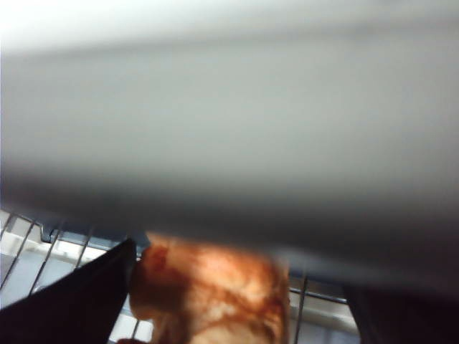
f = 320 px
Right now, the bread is three centimetres from the gripper tips.
